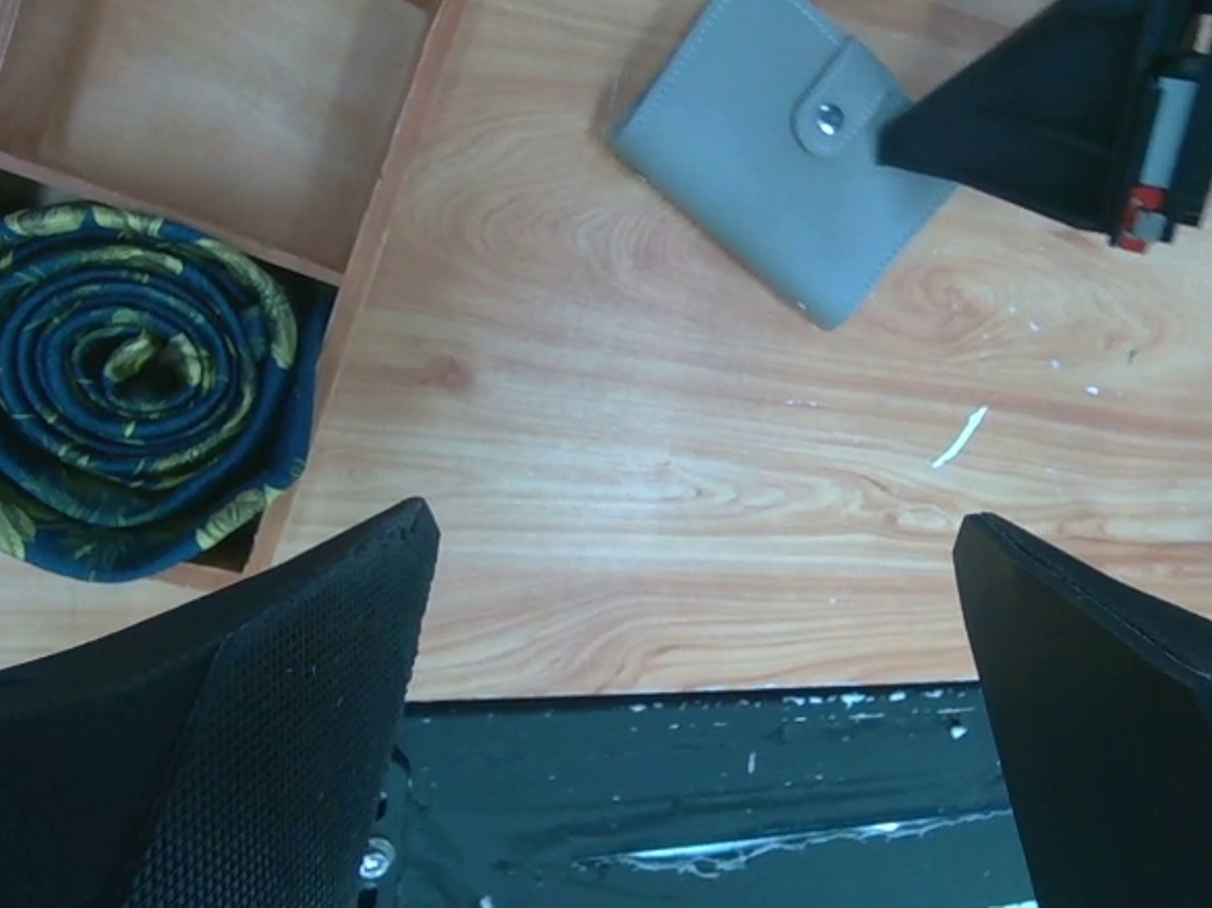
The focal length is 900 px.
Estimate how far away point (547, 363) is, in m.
0.305
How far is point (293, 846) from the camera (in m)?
0.099
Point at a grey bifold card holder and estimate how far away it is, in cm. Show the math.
Position in the image: (746, 131)
Edge pixels: (679, 47), (906, 242)
Apparent span = sqrt((906 - 679)^2 + (242 - 47)^2) = 299 px
Actual span ≈ 10.4 cm
Distance = focal length * actual span / apparent span = 900 * 10.4 / 299 = 31.3 cm
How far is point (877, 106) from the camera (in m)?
0.301
